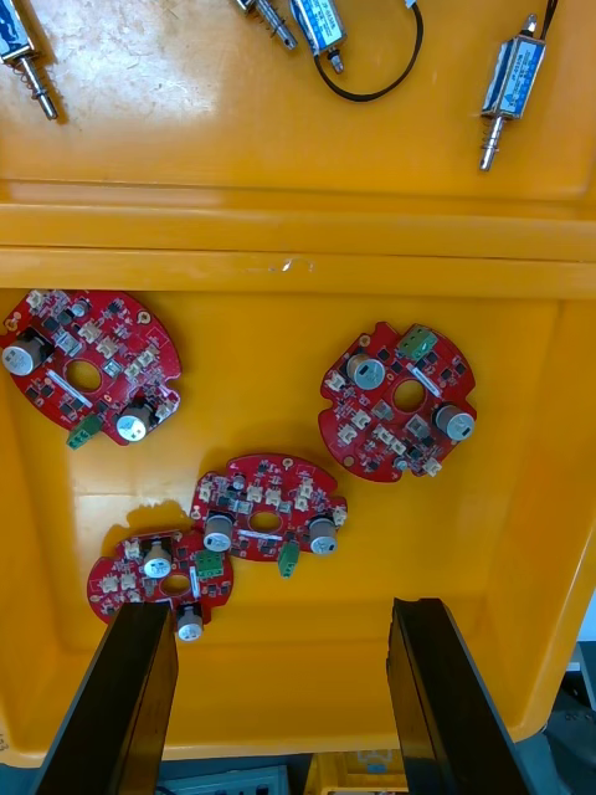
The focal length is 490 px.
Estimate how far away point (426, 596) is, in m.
0.345
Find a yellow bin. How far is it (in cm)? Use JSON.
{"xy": [261, 221], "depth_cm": 17.6}
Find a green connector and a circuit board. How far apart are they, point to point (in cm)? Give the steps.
Green connector: at (87, 426), depth ≈ 25.8 cm
Circuit board: at (366, 429), depth ≈ 27.1 cm
Offset across the image ≈ 15.0 cm
Depth offset = 27.1 - 25.8 = 1.3 cm
Total distance = sqrt(offset across the image^2 + depth offset^2) = sqrt(15.0^2 + 1.3^2) = 15.1 cm
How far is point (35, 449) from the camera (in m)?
0.279
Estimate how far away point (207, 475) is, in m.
0.278
